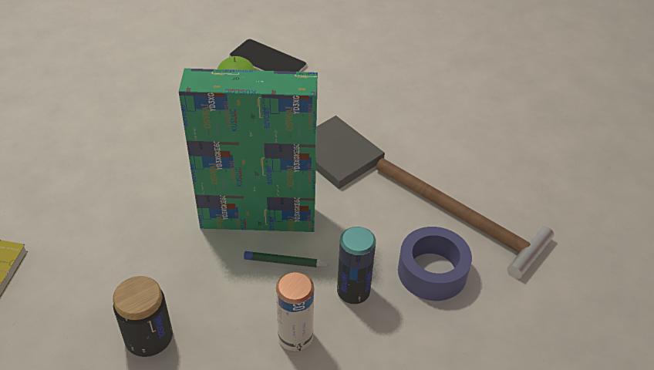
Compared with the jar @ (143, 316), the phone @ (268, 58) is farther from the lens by 557 millimeters.
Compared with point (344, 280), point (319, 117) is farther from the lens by 338 millimeters.
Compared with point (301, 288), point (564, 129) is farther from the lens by 436 millimeters.
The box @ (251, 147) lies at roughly 1123 millimeters from the camera.
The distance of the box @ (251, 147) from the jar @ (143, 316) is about 293 millimeters.
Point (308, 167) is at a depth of 1152 millimeters.
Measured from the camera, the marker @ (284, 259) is 1210 millimeters away.
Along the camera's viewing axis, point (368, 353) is 1110 millimeters out.
